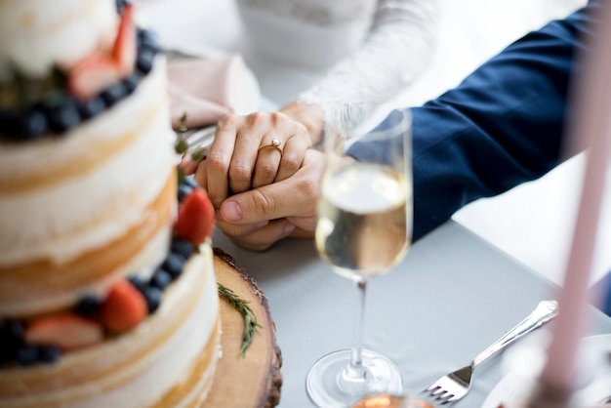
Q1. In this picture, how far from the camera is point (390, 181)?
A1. 76 centimetres

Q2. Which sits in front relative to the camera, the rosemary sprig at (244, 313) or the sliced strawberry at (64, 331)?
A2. the sliced strawberry

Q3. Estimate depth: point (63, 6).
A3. 63 centimetres

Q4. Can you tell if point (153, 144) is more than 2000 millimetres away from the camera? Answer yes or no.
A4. no

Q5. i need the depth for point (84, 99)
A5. 64 centimetres

